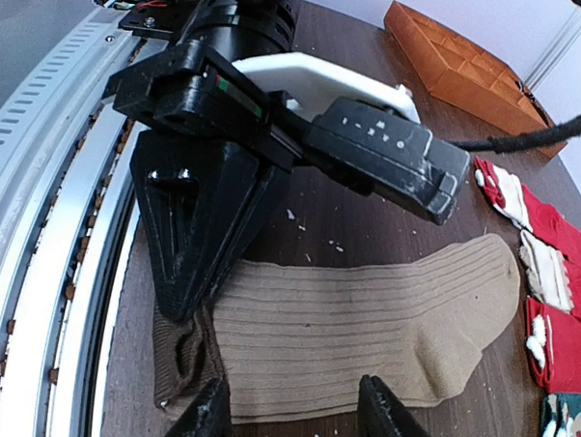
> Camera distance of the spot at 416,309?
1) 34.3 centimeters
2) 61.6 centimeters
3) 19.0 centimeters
3
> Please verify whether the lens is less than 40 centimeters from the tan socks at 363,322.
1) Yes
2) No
1
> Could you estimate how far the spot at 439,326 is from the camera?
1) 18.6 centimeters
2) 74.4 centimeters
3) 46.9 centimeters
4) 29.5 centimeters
1
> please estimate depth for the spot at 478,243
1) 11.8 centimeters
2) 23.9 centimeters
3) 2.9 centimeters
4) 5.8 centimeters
2
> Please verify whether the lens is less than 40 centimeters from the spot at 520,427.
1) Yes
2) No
1
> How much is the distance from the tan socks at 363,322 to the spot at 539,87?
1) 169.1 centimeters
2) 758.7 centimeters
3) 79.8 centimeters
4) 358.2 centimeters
3
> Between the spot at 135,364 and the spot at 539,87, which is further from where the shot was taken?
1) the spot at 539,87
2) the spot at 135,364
1
